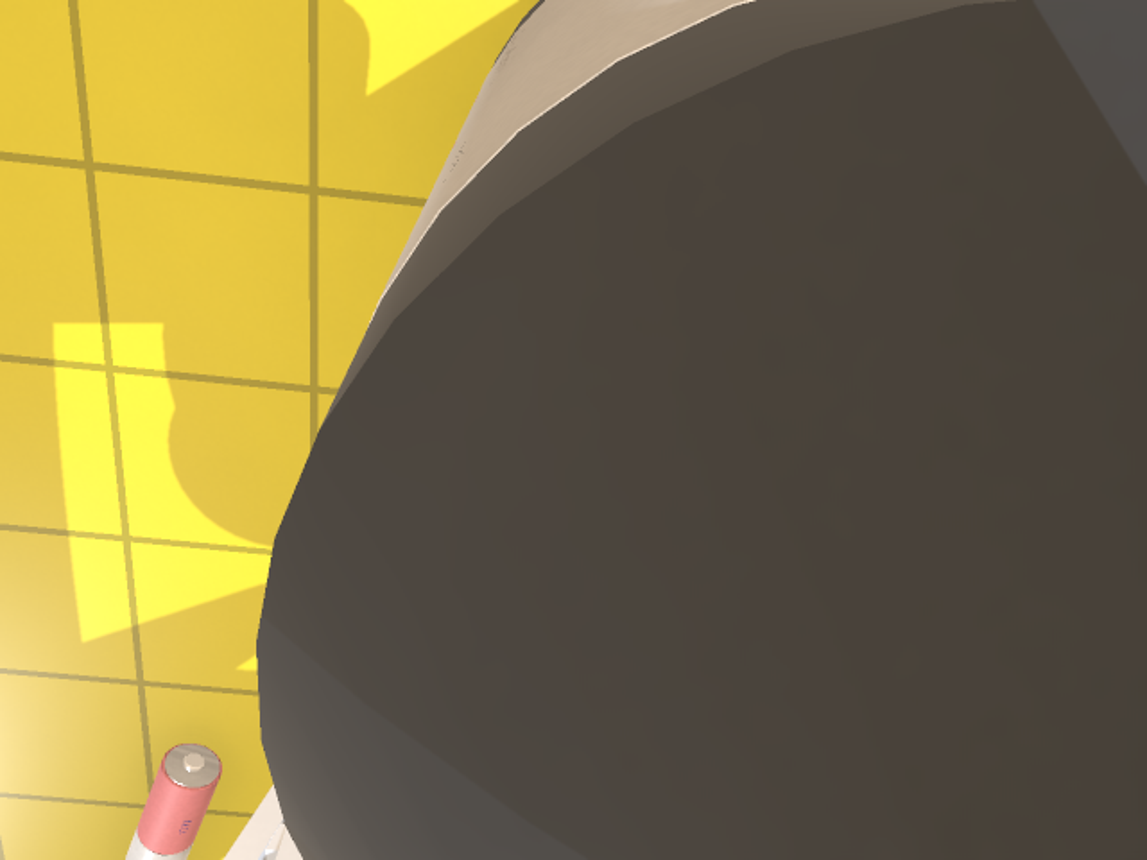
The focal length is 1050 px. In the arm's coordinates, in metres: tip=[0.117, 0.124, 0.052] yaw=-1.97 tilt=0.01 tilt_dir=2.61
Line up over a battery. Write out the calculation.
Battery: pixel (176, 803)
Going straight down, the gripper lands at: (501, 536)
Error right in the image ~ -0.057 m
Error up in the image ~ -0.050 m
Image right, in the arm's axes = (cos(yaw), sin(yaw)) = (cos(-1.97), sin(-1.97)) = (-0.389, -0.921)
Image up, in the arm's axes = (-sin(yaw), cos(yaw)) = (0.921, -0.389)
Move = error right * image right + error up * image up = -0.057 * (-0.389, -0.921) + (-0.050) * (0.921, -0.389) = (-0.024, 0.072) m
Goal = tip + move = (0.117, 0.124) + (-0.024, 0.072) = (0.093, 0.196) m
Length of the move = sqrt((-0.024)**2 + 0.072**2) = 0.076 m
Lined up already (within 0.02 m)? 0.076 >= 0.02, so no
